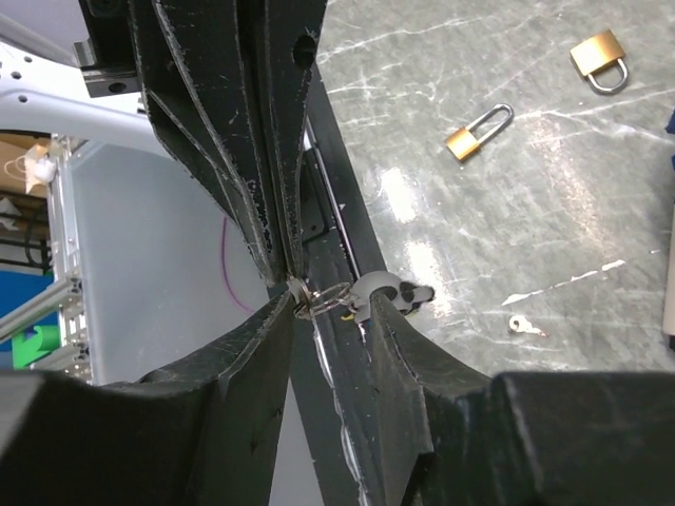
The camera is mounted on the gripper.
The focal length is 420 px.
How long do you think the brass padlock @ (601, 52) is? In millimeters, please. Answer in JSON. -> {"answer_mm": 59}
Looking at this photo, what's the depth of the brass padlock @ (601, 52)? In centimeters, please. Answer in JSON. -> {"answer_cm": 38.8}
